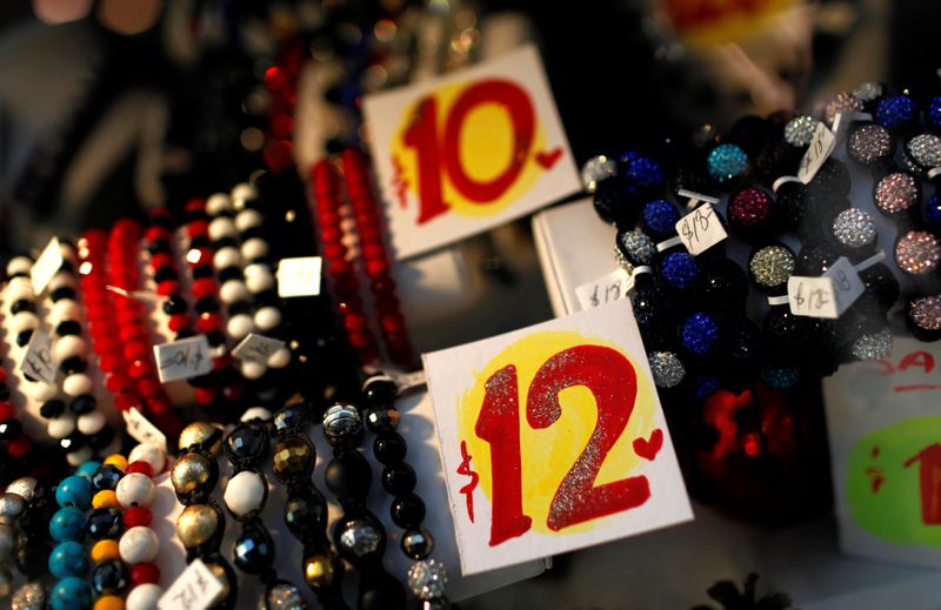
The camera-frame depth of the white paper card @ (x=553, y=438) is 0.287 m.
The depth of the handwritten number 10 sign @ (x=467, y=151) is 0.365 m.
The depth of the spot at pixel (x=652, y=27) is 0.424 m.
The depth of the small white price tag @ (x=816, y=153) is 0.294 m.
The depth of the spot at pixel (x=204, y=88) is 0.441 m.
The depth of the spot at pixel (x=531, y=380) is 0.293 m.
